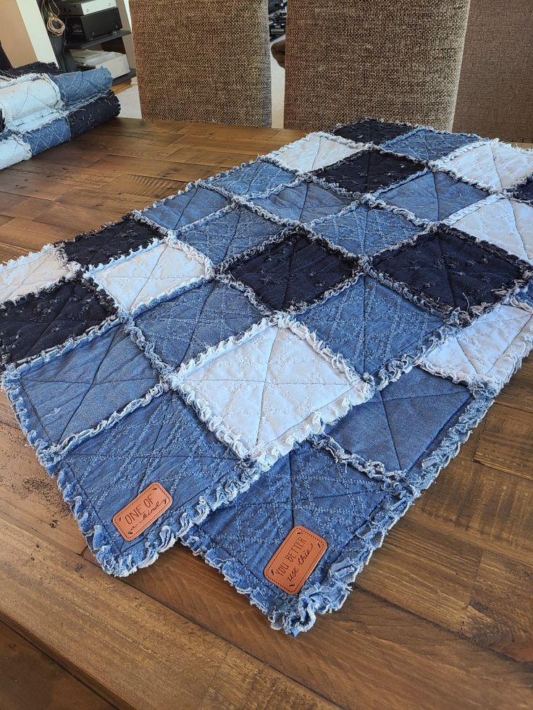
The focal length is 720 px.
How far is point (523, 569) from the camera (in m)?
0.504
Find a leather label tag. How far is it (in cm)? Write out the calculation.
Pixel: (295, 559)
Endpoints: (277, 586), (313, 533)
Size in the image = sqrt((313 - 277)^2 + (586 - 533)^2) = 64 px
Actual size: about 4.6 cm
Depth = focal length * actual size / size in the image = 720 * 4.6 / 64 = 51.7 cm
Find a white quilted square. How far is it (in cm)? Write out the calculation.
Pixel: (271, 390)
Endpoints: (188, 400), (363, 383)
Size in the image = sqrt((363 - 188)^2 + (400 - 383)^2) = 176 px
Actual size: about 15.4 cm
Depth = focal length * actual size / size in the image = 720 * 15.4 / 176 = 63.0 cm
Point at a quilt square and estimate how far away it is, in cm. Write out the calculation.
Pixel: (143, 465)
Endpoints: (83, 519), (215, 438)
Size in the image = sqrt((215 - 83)^2 + (519 - 438)^2) = 155 px
Actual size: about 12.3 cm
Depth = focal length * actual size / size in the image = 720 * 12.3 / 155 = 57.1 cm
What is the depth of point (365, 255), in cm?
77.7
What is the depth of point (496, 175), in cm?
88.7
